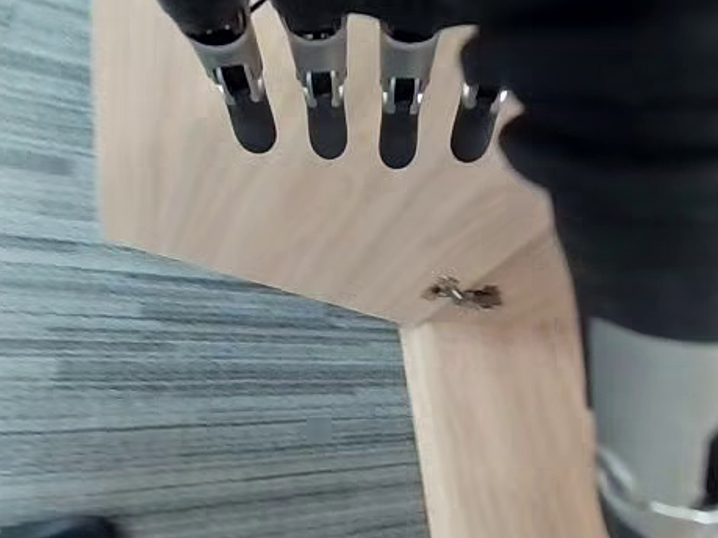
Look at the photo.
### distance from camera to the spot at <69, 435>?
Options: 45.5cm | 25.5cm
45.5cm

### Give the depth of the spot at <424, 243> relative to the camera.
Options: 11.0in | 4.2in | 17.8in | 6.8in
17.8in

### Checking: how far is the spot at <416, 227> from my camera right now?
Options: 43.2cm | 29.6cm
43.2cm

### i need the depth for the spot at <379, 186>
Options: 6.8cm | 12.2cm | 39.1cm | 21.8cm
39.1cm

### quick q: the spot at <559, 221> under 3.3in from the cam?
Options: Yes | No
Yes

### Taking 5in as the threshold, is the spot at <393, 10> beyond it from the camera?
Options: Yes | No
No

